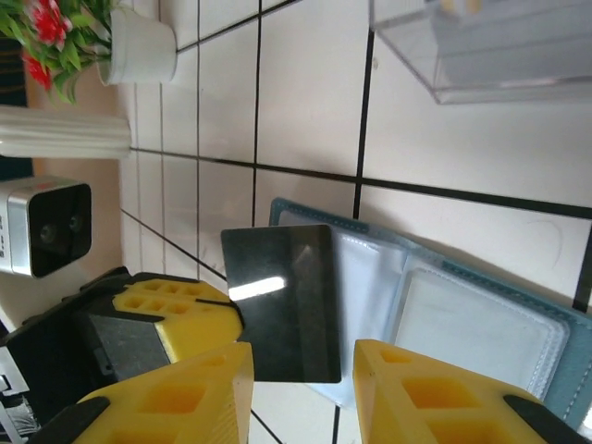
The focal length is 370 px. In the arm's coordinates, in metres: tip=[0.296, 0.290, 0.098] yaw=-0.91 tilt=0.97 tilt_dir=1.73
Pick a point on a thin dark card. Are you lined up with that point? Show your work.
Thin dark card: at (282, 300)
Going straight down, the gripper lands at: (457, 307)
Offset right in the picture ≈ -0.071 m
Offset up in the picture ≈ -0.005 m
Picture right, in the arm's axes = (cos(yaw), sin(yaw)) = (cos(-0.91), sin(-0.91)) = (0.614, -0.790)
Picture up, in the arm's axes = (-sin(yaw), cos(yaw)) = (0.790, 0.614)
Move = offset right * picture right + offset up * picture up = -0.071 * (0.614, -0.790) + (-0.005) * (0.790, 0.614) = (-0.048, 0.053) m
Goal = tip + move = (0.296, 0.290) + (-0.048, 0.053) = (0.248, 0.343) m
Distance to move = sqrt((-0.048)^2 + 0.053^2) = 0.072 m
Lined up (within 0.02 m)? 0.072 >= 0.02, so no
